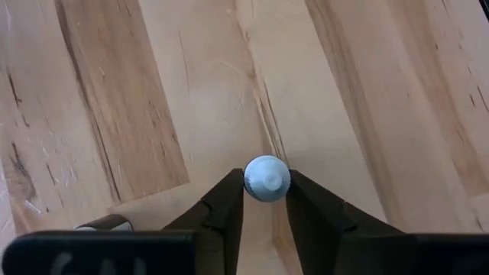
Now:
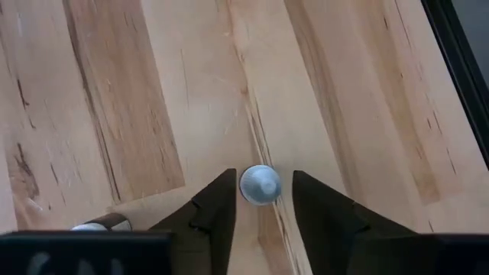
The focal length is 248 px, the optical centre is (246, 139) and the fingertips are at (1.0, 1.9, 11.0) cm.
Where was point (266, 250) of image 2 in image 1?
[282, 253]
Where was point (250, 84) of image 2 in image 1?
[257, 66]
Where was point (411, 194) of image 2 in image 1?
[452, 185]
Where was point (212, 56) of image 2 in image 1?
[214, 37]
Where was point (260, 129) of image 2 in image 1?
[271, 116]
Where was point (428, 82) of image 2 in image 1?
[469, 52]
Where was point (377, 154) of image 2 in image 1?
[409, 139]
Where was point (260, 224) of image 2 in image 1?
[275, 224]
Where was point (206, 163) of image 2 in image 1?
[212, 157]
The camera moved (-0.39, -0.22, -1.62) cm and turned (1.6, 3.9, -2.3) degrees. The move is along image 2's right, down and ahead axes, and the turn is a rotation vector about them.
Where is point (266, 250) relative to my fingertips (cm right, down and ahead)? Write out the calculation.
In image 1: (282, 253)
Lens distortion: small, but the shift is too small to rely on once the turn is undone
Depth by eye ≈ 13.5 cm
Right of the camera = (x - centre x) × depth / focal length = (266 - 246) × 13.5 / 248 = 1.1 cm
Down from the camera = (y - centre y) × depth / focal length = (250 - 139) × 13.5 / 248 = 6.0 cm
Offset = (right, down, depth) - fingertips = (1.1, 6.0, 13.5) - (1.0, 1.9, 11.0) = (0.1, 4.1, 2.5) cm
Between the fingers? no
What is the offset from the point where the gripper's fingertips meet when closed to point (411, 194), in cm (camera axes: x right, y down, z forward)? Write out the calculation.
In image 1: (452, 185)
Lens distortion: small
With the camera's turn undone = (452, 185) rotated by (-1.6, -3.9, 2.3) degrees = (424, 197)
Parallax in x = 424 - 411 = 13 px
Pixels from centre = 424 - 246 = 178 px
Depth = (focal length × move right - pixels from centre × move ahead) / parallax = (248 × (-0.39) - 178 × (-1.62)) / 13 = (-96.72 - (-288.36)) / 13 = 191.64 / 13 = 14.7 cm
Right of the camera = (x - centre x) × depth / focal length = (411 - 246) × 14.7 / 248 = 9.8 cm
Down from the camera = (y - centre y) × depth / focal length = (194 - 139) × 14.7 / 248 = 3.3 cm
Offset = (right, down, depth) - fingertips = (9.8, 3.3, 14.7) - (1.0, 1.9, 11.0) = (8.8, 1.4, 3.7) cm
Between the fingers? no
